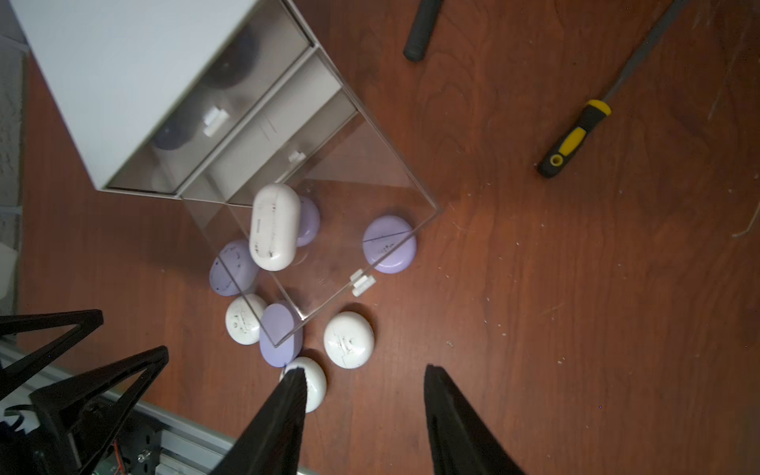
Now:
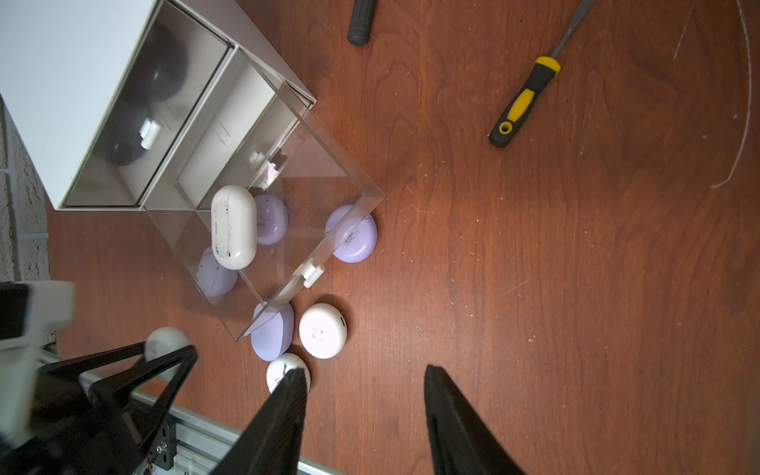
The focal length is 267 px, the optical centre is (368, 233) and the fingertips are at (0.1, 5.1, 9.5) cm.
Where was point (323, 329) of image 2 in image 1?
[352, 339]
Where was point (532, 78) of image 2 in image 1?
[583, 118]
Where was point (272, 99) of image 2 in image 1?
[328, 101]
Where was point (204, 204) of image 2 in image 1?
[238, 198]
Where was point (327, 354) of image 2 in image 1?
[352, 365]
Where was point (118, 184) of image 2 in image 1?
[158, 169]
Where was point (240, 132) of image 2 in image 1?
[289, 129]
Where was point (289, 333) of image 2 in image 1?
[300, 337]
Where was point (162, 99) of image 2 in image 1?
[222, 89]
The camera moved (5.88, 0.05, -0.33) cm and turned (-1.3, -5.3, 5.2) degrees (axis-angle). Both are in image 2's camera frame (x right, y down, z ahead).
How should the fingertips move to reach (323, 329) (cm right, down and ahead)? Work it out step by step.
In image 1: (352, 339)
Lens distortion: small
With the camera's turn undone = (352, 339) rotated by (1.3, 5.3, -5.2) degrees = (386, 332)
Shift in x = 386 - 323 = 63 px
Pixels from centre = 386 - 368 = 18 px
Depth = (focal length * move right - pixels from centre * move ahead) / shift = (267 * 5.88 - 18 * (-0.33)) / 63 = (1569.96 - (-5.94)) / 63 = 1575.9 / 63 = 25.0 cm
Right of the camera ≈ -4.2 cm
Down from the camera ≈ 8.4 cm
Offset = (right, down, depth) - fingertips = (-4.2, 8.4, 25.0) - (0.1, 5.1, 9.5) = (-4.3, 3.3, 15.5) cm
Between the fingers? no
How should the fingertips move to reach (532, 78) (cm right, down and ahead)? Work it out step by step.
In image 1: (583, 118)
Lens distortion: small
With the camera's turn undone = (583, 118) rotated by (1.3, 5.3, -5.2) degrees = (617, 79)
Shift in x = 617 - 532 = 85 px
Pixels from centre = 617 - 368 = 249 px
Depth = (focal length * move right - pixels from centre * move ahead) / shift = (267 * 5.88 - 249 * (-0.33)) / 85 = (1569.96 - (-82.17)) / 85 = 1652.13 / 85 = 19.4 cm
Right of the camera ≈ 12.0 cm
Down from the camera ≈ -10.5 cm
Offset = (right, down, depth) - fingertips = (12.0, -10.5, 19.4) - (0.1, 5.1, 9.5) = (11.9, -15.6, 9.9) cm
Between the fingers? no
